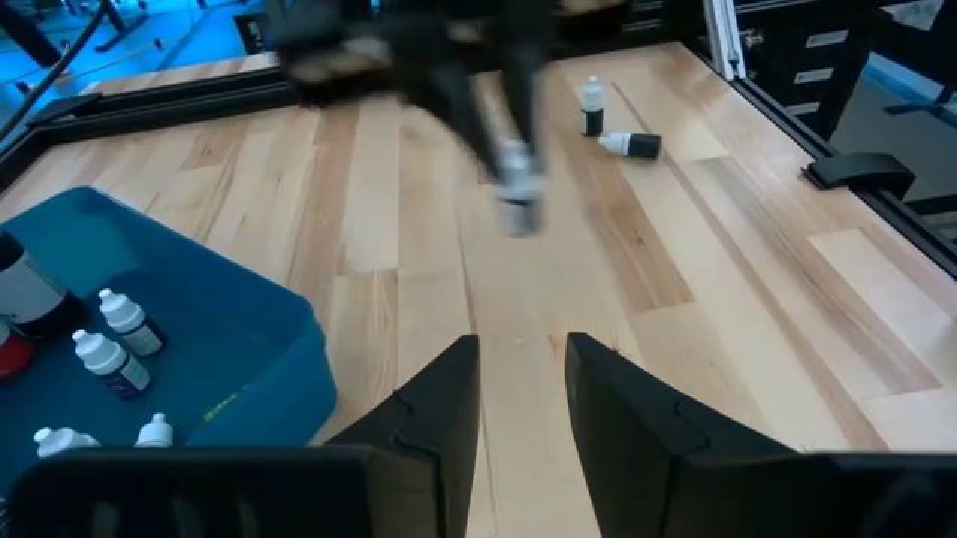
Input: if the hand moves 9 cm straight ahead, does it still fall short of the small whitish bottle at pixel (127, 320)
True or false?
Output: True
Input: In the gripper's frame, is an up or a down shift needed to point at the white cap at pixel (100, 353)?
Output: Down
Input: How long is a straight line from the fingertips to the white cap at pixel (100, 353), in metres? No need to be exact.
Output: ~0.27 m
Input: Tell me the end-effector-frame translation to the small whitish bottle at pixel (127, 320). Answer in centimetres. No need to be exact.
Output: Left: 22 cm; down: 7 cm; forward: 16 cm
